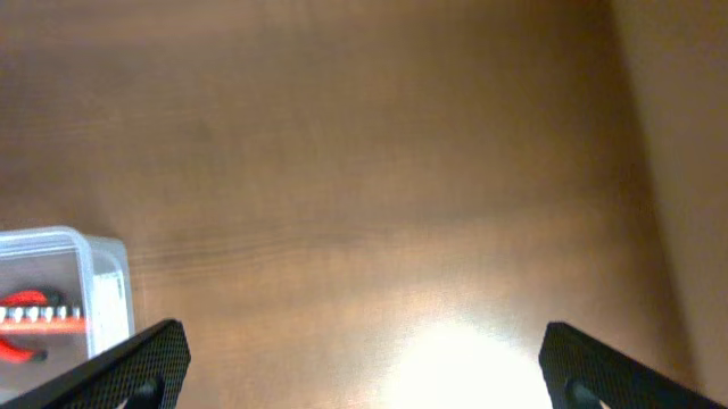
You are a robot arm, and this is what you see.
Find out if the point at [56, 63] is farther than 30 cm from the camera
yes

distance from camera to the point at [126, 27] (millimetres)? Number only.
424

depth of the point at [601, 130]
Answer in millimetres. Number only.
497

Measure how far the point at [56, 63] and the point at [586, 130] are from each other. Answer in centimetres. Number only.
65.3

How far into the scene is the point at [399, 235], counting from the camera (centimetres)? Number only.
44.5

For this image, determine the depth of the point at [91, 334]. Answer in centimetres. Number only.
29.9

